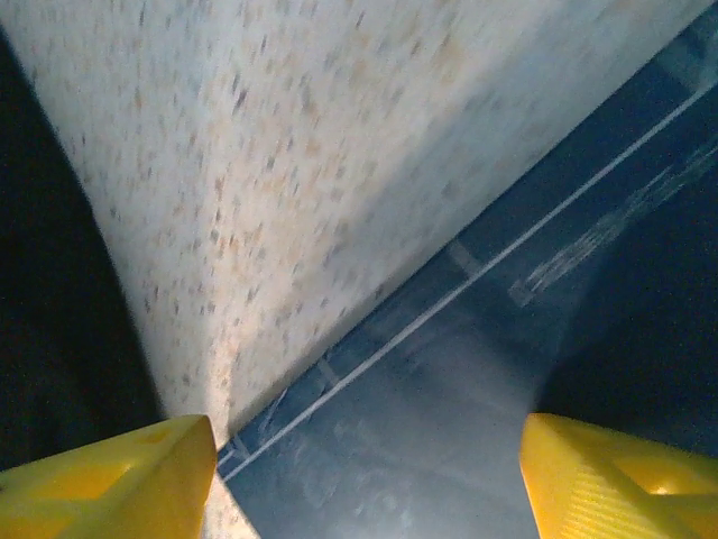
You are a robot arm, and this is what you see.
Prompt: If we only count the gripper's forward direction, how far is the book seen at x=449, y=394 from the fingertips?
Response: I'd say 1.6cm.

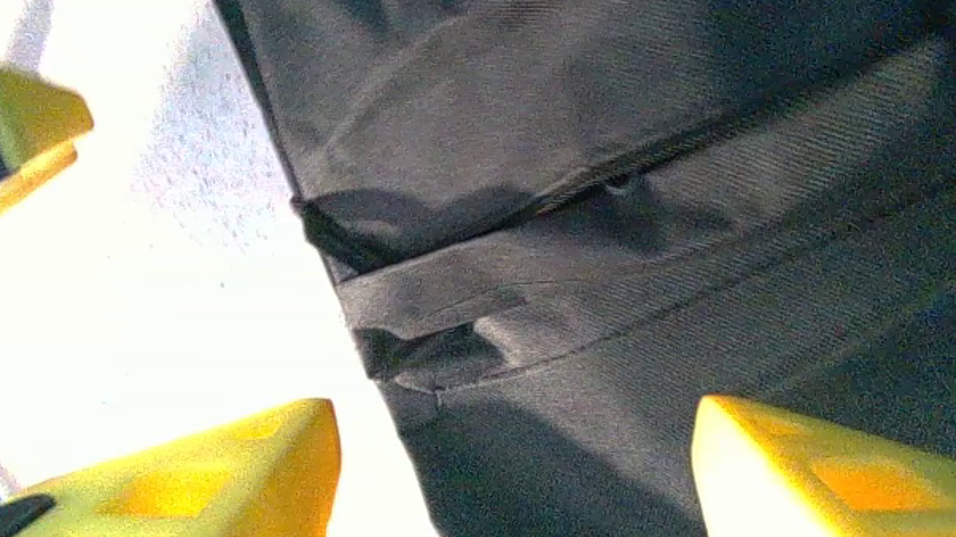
Prompt: If we only count the gripper's forward direction, how far is the dark fabric seen at x=600, y=97 from the fingertips?
Response: I'd say 8.8cm.

